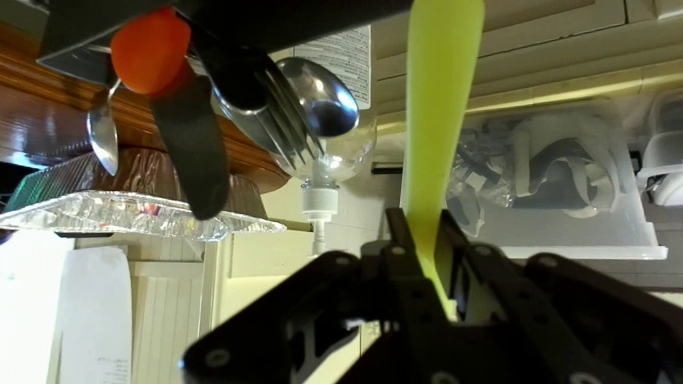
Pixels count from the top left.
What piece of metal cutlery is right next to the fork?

A shiny metal spoon is right next to the fork.

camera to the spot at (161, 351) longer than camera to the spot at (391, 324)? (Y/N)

Y.

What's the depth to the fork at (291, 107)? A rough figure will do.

Approx. 20 cm.

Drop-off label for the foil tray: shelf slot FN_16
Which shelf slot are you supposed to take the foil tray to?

The foil tray goes to shelf slot FN_16.

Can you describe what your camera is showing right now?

My black gripper is at a yellow-green object in a cluttered kitchen-like area, with metal cutlery, a foil tray, a pump bottle and a clear plastic bin around it.

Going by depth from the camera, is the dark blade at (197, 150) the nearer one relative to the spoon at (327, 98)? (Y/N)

Y.

